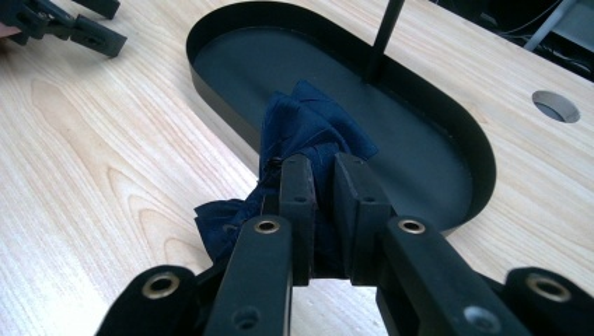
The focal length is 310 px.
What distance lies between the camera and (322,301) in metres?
0.187

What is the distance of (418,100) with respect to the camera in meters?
0.285

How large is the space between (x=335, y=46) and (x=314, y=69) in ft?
0.126

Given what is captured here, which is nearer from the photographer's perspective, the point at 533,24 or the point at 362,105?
the point at 362,105

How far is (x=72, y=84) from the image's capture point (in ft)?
0.871

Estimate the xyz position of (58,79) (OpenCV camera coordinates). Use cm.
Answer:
(-21.1, -7.8, 26.7)

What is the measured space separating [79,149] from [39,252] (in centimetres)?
8.0

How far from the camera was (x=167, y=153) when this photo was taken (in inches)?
9.30

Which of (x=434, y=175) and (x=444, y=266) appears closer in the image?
(x=444, y=266)

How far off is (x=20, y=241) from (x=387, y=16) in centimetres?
30.5

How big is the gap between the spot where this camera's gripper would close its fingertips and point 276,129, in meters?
0.042

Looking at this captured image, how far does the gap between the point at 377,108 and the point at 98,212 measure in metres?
0.241

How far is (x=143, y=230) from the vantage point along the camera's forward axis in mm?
200

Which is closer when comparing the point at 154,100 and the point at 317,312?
the point at 317,312

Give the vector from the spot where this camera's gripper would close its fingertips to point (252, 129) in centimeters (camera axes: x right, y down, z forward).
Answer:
(-4.1, -3.5, 11.3)

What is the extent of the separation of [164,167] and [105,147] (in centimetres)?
5.0

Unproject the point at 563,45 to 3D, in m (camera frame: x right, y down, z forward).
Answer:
(1.393, -0.637, 1.578)

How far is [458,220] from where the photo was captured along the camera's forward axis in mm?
228

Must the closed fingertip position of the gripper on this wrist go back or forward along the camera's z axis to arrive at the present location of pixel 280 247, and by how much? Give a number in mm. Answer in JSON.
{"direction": "back", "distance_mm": 48}

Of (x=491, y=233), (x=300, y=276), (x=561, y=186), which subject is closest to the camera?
(x=300, y=276)

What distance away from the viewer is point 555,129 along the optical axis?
0.305m

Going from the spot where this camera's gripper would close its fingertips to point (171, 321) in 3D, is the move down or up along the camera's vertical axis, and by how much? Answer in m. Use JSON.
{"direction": "down", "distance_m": 0.019}

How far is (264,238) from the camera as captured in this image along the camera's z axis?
0.222 feet

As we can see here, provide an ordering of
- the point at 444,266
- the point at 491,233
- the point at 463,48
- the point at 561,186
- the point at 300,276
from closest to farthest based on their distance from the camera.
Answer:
the point at 444,266 → the point at 300,276 → the point at 491,233 → the point at 561,186 → the point at 463,48

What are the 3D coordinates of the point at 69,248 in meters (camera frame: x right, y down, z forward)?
(-0.142, 0.051, 0.189)

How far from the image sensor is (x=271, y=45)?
0.324 metres

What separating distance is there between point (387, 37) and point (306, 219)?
0.235m
